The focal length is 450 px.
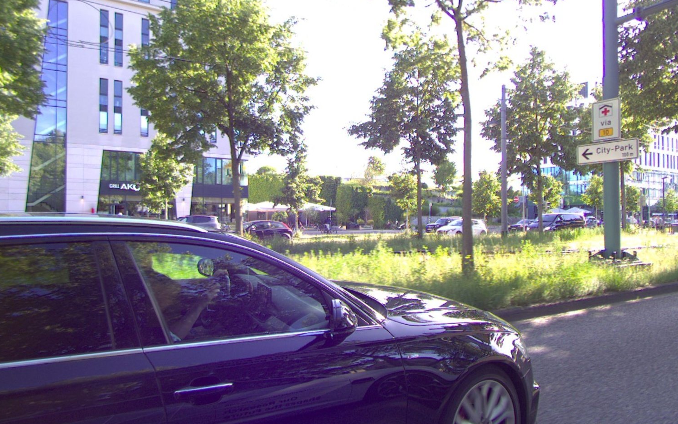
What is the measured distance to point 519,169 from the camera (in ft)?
93.9

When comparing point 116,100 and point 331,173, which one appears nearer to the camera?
point 116,100

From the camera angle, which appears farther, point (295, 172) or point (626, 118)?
point (295, 172)

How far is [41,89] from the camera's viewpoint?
13.6 metres

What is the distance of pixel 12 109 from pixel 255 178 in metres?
44.1

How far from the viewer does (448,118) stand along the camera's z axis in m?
22.5

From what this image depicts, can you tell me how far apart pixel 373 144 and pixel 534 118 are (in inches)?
520

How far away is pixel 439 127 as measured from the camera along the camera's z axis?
22359mm

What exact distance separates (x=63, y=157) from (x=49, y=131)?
3.81 meters

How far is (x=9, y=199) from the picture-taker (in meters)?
32.7

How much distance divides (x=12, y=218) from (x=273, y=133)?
1073 inches

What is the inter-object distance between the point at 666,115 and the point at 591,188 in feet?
156

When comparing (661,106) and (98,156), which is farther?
(98,156)

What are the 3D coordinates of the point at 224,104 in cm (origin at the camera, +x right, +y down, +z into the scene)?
(-445, -400, 1697)

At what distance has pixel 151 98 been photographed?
1602cm

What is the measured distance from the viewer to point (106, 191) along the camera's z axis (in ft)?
122

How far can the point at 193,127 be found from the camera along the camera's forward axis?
631 inches

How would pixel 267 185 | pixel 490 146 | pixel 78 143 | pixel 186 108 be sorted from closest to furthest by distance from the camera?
pixel 186 108 < pixel 490 146 < pixel 78 143 < pixel 267 185

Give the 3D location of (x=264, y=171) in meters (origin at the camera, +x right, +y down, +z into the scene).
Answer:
(-10.01, -5.22, 59.26)

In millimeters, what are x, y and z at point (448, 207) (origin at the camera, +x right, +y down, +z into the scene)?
(15003, -534, 62964)

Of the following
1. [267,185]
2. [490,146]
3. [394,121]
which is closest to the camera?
[394,121]

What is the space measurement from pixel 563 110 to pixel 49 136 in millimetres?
39717

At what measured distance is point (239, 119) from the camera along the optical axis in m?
17.3
